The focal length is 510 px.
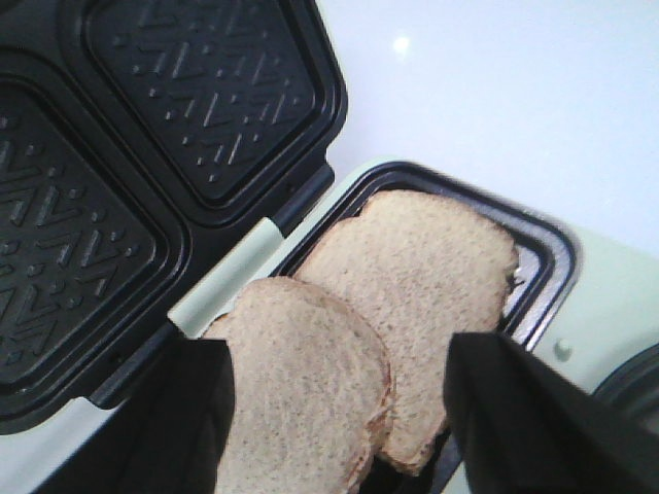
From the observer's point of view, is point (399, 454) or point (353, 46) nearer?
point (399, 454)

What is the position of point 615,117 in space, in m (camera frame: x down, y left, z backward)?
(-0.085, -0.209, -0.371)

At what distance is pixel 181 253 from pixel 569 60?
350mm

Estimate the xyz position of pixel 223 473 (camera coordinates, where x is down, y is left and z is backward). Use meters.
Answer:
(0.096, 0.041, -0.205)

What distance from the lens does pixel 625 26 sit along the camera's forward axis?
425 millimetres

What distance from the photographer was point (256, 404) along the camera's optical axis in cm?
21.4

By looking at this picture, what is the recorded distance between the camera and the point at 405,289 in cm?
25.1

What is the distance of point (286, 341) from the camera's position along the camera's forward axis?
0.224m

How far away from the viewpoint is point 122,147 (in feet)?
0.727

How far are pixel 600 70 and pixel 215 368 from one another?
0.413m

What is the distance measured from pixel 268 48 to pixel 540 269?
176 millimetres

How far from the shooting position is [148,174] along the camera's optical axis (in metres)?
0.234

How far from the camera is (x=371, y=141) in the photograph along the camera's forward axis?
41.5cm

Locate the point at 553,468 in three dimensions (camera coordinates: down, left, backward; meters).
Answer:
(0.032, -0.031, -0.071)

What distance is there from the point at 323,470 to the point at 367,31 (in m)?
0.431

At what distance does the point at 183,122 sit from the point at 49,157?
6.0 centimetres

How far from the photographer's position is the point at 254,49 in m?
0.256

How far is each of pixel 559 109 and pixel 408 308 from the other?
238mm

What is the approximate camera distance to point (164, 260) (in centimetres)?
25.4

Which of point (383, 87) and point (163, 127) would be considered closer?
point (163, 127)

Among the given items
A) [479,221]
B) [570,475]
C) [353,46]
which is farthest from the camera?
[353,46]

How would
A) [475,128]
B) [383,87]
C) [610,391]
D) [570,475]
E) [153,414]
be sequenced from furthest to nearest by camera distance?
[383,87], [475,128], [610,391], [153,414], [570,475]
